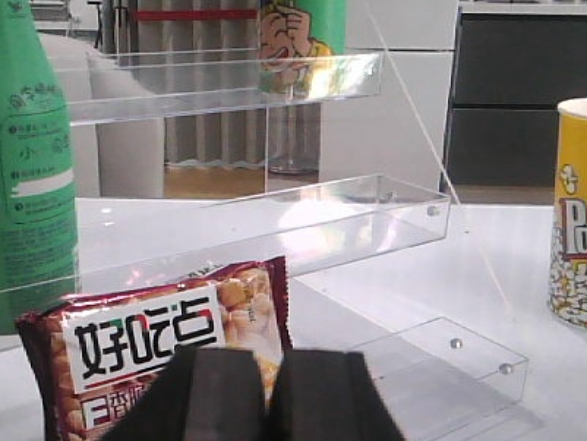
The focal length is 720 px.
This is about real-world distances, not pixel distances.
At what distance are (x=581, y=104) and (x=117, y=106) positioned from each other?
0.395 metres

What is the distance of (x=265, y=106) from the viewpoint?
49.9 centimetres

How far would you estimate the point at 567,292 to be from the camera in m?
0.610

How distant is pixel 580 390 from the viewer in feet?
1.693

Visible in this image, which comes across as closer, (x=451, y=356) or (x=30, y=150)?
(x=30, y=150)

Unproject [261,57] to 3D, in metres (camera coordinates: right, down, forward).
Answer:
(-0.024, -0.118, 0.524)

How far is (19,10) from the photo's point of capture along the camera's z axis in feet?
1.089

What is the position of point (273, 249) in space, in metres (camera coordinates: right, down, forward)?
(-0.012, 0.017, 0.420)

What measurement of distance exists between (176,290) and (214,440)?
0.271 metres

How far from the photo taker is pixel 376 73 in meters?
0.539

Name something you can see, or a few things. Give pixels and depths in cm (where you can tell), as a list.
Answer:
- dark brown snack packet (160, 345): 34.5 cm
- clear acrylic shelf (242, 217)

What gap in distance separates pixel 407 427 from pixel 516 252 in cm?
36.7

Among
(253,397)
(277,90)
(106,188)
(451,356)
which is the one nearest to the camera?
(253,397)

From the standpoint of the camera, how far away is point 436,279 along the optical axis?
0.705m

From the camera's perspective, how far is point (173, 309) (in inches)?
13.82

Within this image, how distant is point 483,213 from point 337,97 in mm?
448

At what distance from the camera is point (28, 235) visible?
13.63 inches

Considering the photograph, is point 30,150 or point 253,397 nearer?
point 253,397
